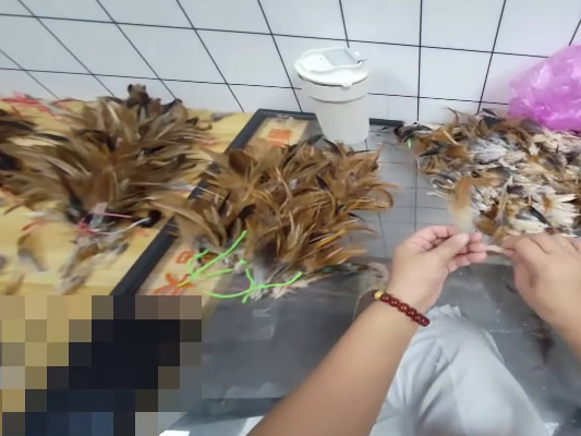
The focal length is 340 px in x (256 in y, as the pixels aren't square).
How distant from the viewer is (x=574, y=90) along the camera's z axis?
29.2cm

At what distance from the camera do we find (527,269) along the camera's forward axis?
0.899 ft

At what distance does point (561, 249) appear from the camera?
26.0 centimetres

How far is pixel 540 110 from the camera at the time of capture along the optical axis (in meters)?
0.356

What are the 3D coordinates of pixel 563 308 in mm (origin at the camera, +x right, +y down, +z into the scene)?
(225, 110, 241)

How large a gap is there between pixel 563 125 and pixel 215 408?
1.757 ft

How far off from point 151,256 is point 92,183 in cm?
13.4

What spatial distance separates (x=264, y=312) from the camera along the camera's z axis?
49.10 inches

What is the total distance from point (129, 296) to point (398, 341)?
0.292 m

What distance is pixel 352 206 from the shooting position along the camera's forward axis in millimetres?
433

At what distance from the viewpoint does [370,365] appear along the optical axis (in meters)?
0.294

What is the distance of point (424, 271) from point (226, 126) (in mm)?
480

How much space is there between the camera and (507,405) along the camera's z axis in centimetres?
35.0

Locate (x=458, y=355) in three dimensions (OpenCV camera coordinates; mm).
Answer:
(199, 234, 401)

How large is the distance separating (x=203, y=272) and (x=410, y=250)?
0.235 meters

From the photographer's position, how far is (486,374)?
37.1cm

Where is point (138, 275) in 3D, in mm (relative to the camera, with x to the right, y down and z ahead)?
(-146, 81, 478)
